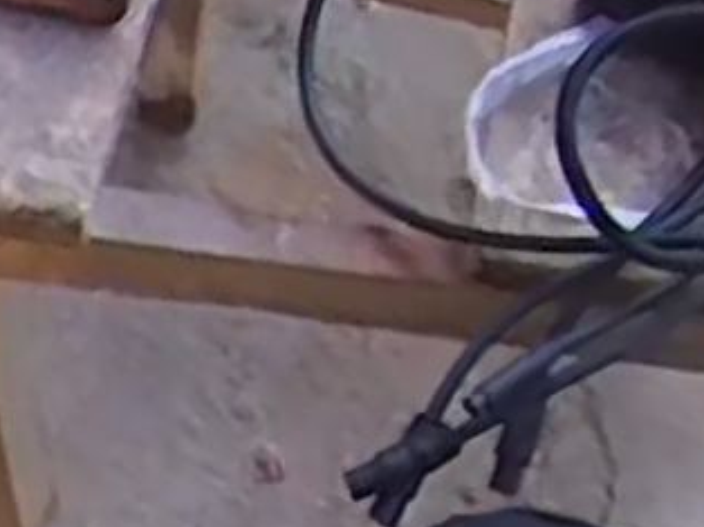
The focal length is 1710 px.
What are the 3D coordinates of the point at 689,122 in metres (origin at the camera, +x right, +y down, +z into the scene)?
(0.099, -0.042, 0.509)

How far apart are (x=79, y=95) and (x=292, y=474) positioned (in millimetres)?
442

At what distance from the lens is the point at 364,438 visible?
3.025 feet

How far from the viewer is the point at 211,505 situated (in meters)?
0.895

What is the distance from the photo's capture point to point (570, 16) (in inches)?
21.07

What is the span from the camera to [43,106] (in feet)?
1.622

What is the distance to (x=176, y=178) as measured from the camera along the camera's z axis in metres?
1.022

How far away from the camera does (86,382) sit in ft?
2.989

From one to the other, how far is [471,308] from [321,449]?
426 millimetres

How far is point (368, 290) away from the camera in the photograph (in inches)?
19.84

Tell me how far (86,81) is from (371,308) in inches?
4.24

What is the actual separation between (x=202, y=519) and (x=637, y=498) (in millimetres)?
234

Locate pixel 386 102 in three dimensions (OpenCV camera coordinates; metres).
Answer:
(0.021, -0.098, 1.042)

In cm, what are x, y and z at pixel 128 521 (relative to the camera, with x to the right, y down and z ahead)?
(-11.5, 13.3, 88.0)

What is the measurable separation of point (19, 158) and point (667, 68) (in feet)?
0.631

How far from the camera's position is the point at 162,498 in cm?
89.1

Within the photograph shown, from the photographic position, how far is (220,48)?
104.8 cm
